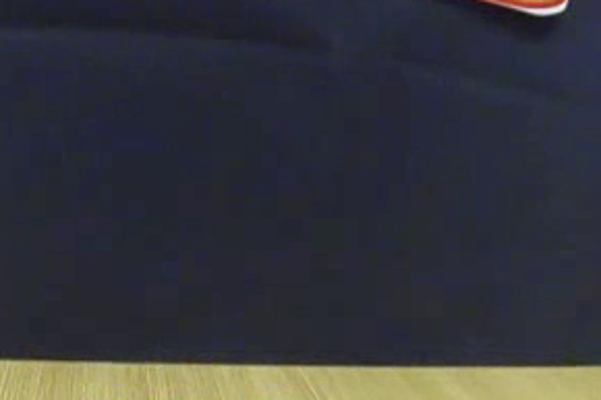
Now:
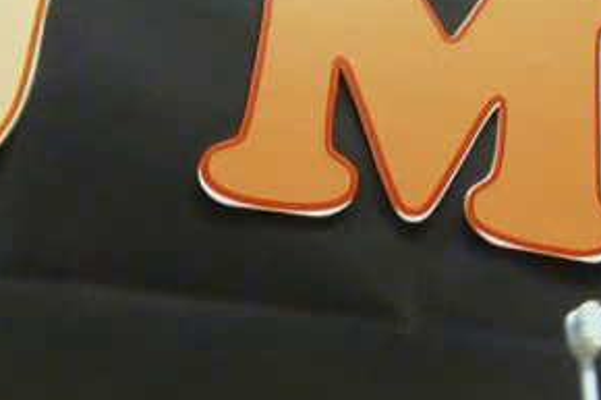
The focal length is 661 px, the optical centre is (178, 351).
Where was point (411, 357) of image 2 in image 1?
[341, 98]
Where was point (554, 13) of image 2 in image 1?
out of view
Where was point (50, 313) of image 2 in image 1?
out of view
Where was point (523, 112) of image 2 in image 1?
out of view
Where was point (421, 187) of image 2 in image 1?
out of view
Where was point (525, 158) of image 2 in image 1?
out of view
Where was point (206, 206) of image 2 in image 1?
out of view
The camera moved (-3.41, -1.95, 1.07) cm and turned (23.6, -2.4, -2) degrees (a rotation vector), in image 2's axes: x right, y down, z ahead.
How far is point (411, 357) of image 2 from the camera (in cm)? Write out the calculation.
In image 1: (341, 98)
Lens distortion: too large to triangulate
Depth ≈ 51.6 cm
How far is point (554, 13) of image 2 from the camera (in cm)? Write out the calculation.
In image 1: out of view, so can't triangulate
Depth ≈ 47.5 cm
